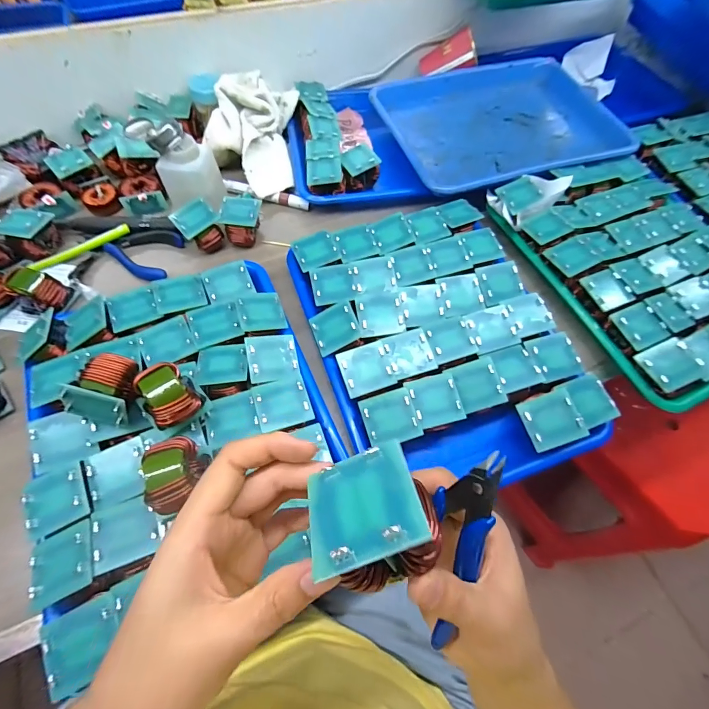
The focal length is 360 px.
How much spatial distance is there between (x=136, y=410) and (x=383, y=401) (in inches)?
8.45

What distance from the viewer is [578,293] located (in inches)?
16.45

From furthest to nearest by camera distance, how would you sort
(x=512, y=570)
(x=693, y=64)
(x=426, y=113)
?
(x=693, y=64) > (x=426, y=113) > (x=512, y=570)

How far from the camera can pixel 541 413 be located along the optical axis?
0.318 meters

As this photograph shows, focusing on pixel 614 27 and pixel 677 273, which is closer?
pixel 677 273

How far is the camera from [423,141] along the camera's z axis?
53.8cm

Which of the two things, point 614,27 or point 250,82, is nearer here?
point 250,82

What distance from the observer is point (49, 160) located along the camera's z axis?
1.501 feet

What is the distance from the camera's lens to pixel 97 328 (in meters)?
0.339

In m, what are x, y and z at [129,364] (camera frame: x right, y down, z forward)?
(-0.186, 0.008, 0.292)

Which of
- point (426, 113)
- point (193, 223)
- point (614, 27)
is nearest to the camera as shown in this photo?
point (193, 223)

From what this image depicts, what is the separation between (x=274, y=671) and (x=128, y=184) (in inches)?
22.29

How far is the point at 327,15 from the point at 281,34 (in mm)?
71

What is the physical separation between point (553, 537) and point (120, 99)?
1221mm

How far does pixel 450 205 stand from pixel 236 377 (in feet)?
1.093

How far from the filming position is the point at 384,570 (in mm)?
148

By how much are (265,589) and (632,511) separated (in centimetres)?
73.6

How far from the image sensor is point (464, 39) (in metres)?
0.579

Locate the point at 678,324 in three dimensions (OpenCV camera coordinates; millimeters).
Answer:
(346, -32, 379)

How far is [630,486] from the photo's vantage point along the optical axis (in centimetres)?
60.5

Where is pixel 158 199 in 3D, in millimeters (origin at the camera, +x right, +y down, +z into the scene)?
(-260, -206, 471)

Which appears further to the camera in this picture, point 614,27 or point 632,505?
point 614,27

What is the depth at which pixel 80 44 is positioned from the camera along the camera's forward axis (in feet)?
1.446
